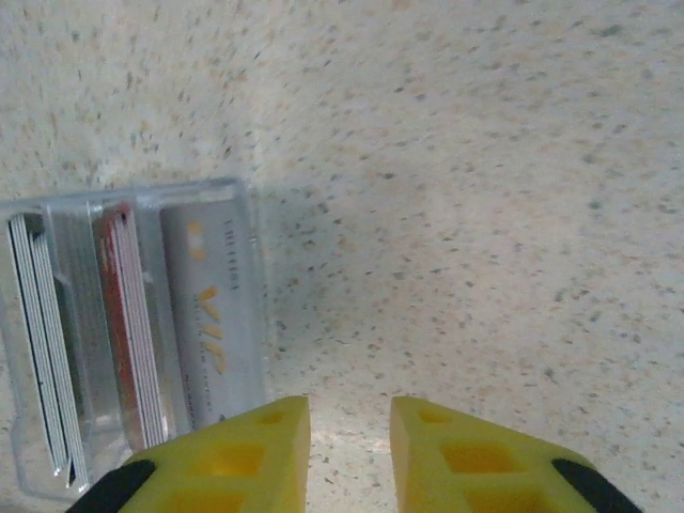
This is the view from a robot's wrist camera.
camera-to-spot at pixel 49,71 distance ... 0.170 meters
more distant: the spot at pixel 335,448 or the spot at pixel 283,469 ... the spot at pixel 335,448
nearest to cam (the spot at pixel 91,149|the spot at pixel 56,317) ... the spot at pixel 56,317
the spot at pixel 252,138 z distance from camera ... 0.166 meters
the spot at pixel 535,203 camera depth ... 0.158 meters
